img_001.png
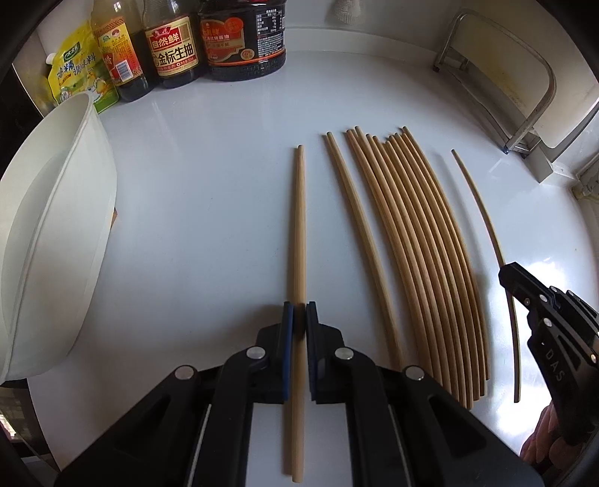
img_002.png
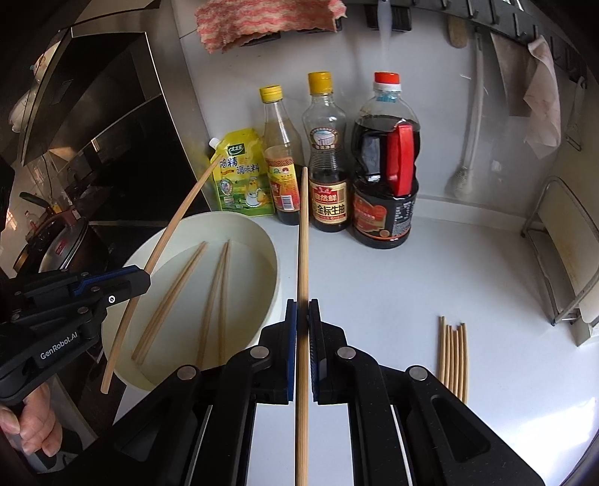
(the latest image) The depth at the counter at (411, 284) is 0.303 m.
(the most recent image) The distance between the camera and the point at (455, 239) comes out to 0.345 m.
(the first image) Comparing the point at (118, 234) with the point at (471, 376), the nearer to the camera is the point at (471, 376).
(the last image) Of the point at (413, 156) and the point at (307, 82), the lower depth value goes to the point at (413, 156).
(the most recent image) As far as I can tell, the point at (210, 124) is 0.373 m from the camera.
